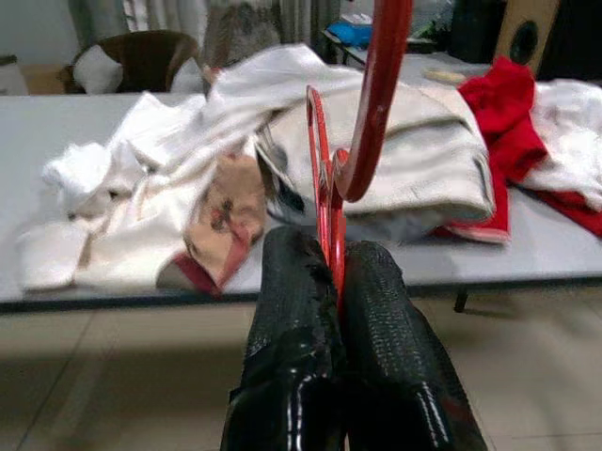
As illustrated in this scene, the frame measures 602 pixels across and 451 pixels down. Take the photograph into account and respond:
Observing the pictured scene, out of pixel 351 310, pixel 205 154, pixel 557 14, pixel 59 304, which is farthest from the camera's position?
pixel 557 14

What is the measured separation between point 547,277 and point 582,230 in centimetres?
9.2

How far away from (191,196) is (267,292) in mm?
300

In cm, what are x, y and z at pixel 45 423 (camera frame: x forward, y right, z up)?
(87.7, -58.4, -46.1)

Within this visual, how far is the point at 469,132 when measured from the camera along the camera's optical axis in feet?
1.148

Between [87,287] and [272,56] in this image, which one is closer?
[87,287]

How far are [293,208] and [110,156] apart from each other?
17.2cm

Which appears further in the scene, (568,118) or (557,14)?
(557,14)

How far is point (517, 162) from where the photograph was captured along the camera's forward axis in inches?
16.04

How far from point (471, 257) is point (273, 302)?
301mm

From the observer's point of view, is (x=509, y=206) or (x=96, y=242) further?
(x=509, y=206)

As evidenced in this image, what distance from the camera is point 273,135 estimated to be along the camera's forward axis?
1.255 feet

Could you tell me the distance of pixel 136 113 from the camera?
25.04 inches

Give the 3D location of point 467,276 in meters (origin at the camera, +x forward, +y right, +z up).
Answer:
(0.307, 0.134, -0.044)

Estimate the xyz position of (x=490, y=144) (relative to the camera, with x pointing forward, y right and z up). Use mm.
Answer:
(440, 217, 89)

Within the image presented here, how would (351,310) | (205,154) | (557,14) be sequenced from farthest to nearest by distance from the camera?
(557,14)
(205,154)
(351,310)

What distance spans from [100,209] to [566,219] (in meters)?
0.434

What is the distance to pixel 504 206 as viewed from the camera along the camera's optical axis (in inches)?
14.20

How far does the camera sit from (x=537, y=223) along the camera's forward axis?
0.373 meters

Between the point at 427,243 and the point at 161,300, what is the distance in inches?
8.92

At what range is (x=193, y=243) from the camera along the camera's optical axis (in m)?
0.306

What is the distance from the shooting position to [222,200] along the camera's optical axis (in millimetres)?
338

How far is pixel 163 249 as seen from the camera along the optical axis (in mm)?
310
